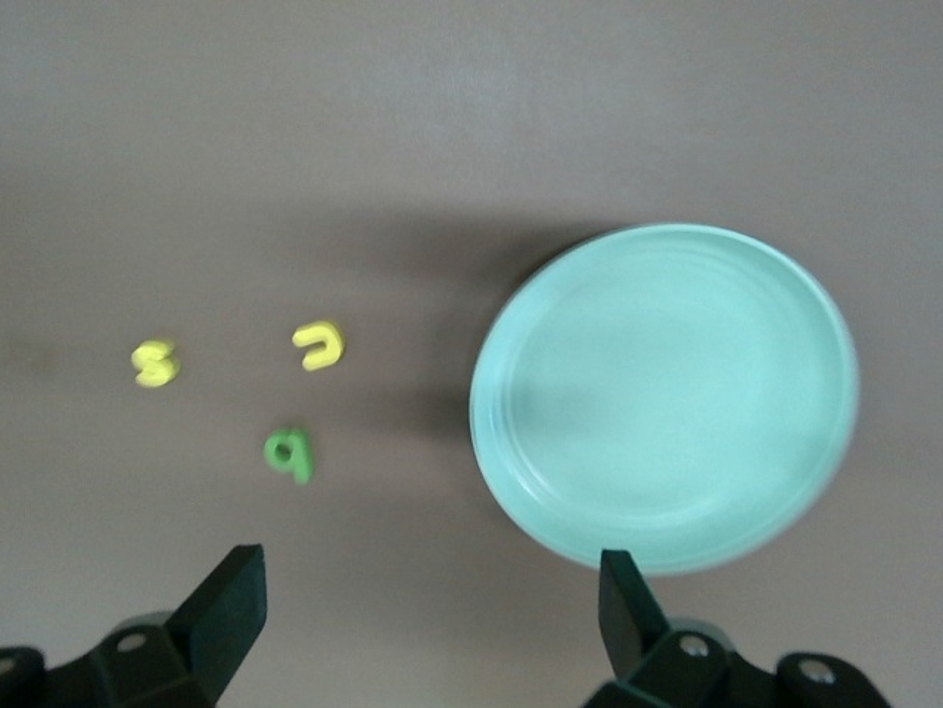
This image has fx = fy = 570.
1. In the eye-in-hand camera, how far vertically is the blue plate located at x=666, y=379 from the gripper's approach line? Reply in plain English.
Estimate: 29 mm up.
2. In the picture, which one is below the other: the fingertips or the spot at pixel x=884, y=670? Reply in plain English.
In the picture, the spot at pixel x=884, y=670 is below the fingertips.
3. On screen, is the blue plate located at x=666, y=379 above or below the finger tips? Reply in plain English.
The blue plate located at x=666, y=379 appears above the finger tips in the picture.
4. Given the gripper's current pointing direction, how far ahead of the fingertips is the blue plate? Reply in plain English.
Roughly 153 mm.
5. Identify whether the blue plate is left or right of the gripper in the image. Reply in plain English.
right
